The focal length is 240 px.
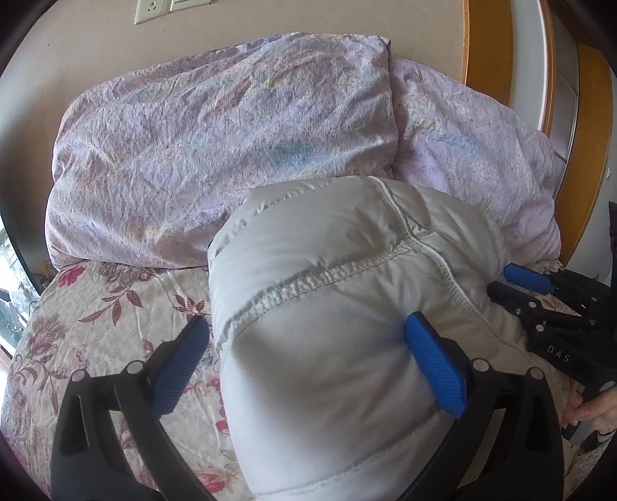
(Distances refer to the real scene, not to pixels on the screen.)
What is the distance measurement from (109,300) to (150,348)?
0.110 meters

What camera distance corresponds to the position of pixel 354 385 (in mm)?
97

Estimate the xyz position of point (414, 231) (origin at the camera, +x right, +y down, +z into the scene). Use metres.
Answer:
(0.076, -0.014, 0.156)

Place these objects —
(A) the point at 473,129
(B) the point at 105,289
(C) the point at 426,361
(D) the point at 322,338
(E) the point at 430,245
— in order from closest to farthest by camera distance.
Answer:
(C) the point at 426,361 → (D) the point at 322,338 → (E) the point at 430,245 → (B) the point at 105,289 → (A) the point at 473,129

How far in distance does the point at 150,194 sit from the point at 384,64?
15.09 inches

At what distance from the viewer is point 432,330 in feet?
0.308

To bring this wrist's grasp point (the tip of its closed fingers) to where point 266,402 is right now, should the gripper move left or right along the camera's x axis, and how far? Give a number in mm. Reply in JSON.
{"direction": "left", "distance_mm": 19}

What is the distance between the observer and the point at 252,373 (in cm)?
10.4

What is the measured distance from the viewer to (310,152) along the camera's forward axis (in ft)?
0.874

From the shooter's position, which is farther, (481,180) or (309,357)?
(481,180)

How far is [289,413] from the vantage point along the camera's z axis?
0.291 feet

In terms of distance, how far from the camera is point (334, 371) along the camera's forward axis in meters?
0.100

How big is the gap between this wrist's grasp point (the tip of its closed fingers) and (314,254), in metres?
0.034

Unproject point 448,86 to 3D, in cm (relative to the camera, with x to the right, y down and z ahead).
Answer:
(23.8, -27.9, 27.1)

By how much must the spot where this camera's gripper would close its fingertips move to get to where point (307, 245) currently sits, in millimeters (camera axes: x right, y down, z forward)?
(1, -38, 5)

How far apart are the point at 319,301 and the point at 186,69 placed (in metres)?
0.365

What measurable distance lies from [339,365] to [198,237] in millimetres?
231

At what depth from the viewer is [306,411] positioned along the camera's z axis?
0.291 ft

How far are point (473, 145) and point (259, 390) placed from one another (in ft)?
1.298

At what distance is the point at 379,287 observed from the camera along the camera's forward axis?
0.126 metres

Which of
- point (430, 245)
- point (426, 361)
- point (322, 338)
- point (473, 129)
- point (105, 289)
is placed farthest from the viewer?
point (473, 129)

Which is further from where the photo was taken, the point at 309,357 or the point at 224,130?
the point at 224,130

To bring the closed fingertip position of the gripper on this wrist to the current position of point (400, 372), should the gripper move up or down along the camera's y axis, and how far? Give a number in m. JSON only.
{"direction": "down", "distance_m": 0.025}

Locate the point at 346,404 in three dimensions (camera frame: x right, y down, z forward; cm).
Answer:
(1.8, 6.9, 9.0)

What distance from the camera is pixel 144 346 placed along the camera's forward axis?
19.3 cm

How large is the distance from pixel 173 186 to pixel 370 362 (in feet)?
0.954

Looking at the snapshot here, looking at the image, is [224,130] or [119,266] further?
[119,266]
